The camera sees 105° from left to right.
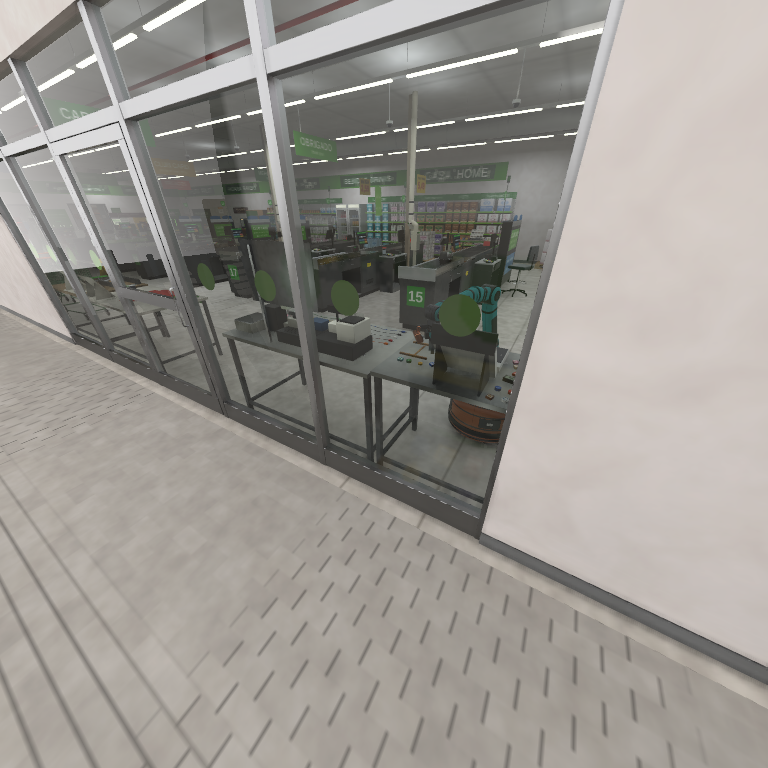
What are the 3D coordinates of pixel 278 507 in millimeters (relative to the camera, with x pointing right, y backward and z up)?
(-699, -1932, -819)

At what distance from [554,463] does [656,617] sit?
0.878m

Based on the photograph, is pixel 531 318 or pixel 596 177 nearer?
pixel 596 177

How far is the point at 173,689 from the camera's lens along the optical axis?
1.198 meters

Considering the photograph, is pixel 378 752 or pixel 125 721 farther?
pixel 125 721

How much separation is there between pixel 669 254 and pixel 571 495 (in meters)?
0.966

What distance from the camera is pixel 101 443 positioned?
8.153 ft

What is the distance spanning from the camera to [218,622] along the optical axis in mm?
1393

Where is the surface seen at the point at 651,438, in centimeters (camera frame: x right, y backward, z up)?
(93.2, -101.5, -19.0)

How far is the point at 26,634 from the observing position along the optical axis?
1.359 metres

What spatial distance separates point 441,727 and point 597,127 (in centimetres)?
202.7

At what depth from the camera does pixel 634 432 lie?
1.034 meters

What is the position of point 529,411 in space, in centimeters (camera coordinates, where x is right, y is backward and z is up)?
(59.8, -119.8, -11.3)

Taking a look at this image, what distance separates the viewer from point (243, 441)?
2.491 meters

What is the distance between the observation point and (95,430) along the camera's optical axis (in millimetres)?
2635

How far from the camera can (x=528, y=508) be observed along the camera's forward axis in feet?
4.664

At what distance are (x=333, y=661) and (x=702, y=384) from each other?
1733mm

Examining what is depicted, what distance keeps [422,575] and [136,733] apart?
126.4cm

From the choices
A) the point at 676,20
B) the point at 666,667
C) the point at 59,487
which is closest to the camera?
the point at 676,20

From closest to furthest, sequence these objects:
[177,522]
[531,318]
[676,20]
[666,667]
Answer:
1. [676,20]
2. [531,318]
3. [666,667]
4. [177,522]

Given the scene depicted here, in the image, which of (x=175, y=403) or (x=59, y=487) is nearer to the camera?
(x=59, y=487)

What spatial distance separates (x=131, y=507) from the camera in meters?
1.941

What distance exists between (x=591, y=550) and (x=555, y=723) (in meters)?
0.650
